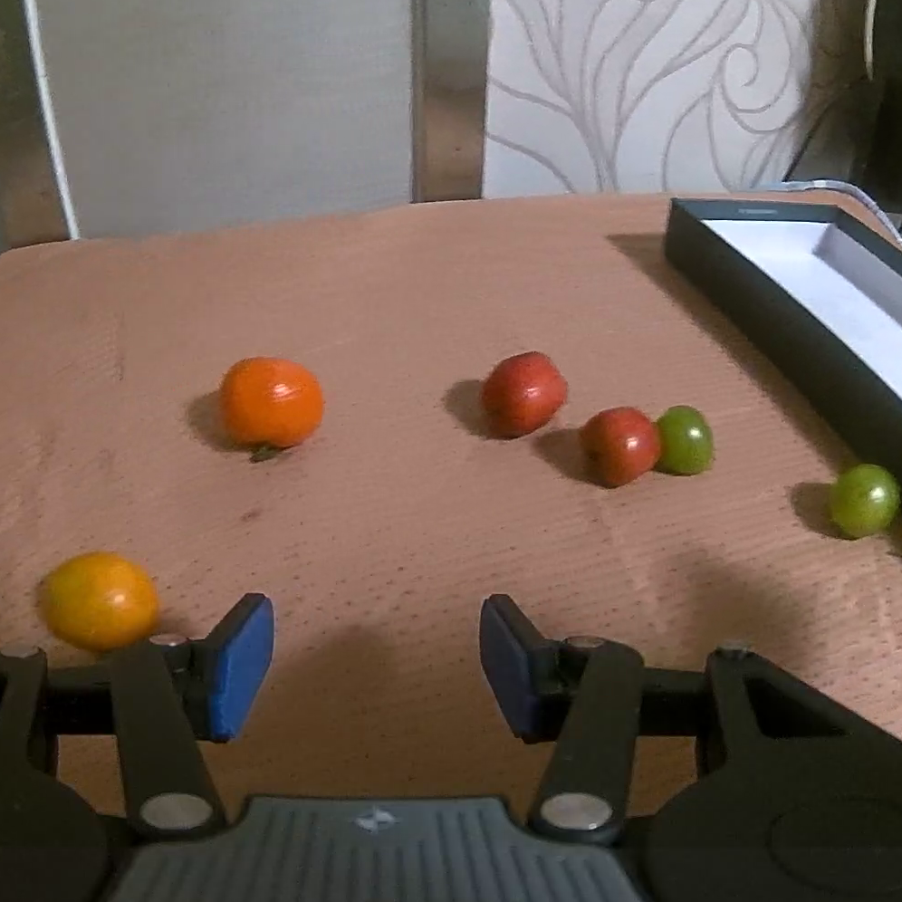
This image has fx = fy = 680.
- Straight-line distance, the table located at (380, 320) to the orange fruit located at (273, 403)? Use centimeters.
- 11.6 cm.
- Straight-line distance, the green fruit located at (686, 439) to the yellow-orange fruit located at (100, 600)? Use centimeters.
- 22.2 cm.
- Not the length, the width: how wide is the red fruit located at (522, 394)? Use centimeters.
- 3.7 cm.
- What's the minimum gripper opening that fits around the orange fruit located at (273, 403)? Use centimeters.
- 4.2 cm.
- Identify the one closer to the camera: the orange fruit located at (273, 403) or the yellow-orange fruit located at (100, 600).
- The yellow-orange fruit.
